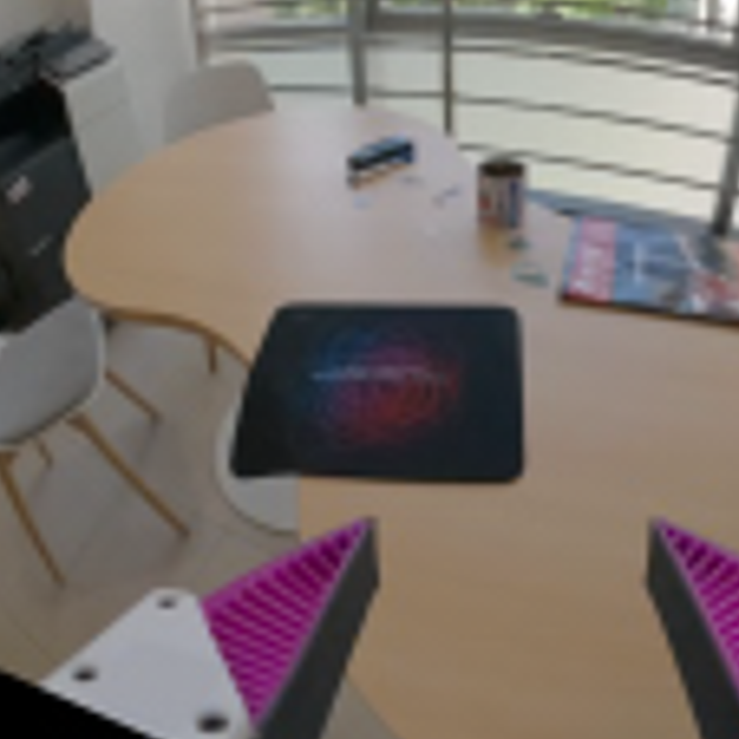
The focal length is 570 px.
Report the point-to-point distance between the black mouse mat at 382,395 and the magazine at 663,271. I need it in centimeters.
41.0
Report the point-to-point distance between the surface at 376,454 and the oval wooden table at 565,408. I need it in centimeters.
19.2
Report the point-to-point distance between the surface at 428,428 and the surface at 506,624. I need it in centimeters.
21.2
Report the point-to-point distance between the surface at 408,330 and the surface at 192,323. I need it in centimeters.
29.3
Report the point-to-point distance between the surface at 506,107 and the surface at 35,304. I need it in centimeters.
187.3
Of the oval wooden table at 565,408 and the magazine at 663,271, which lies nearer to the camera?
oval wooden table
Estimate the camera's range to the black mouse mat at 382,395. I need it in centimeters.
59.1
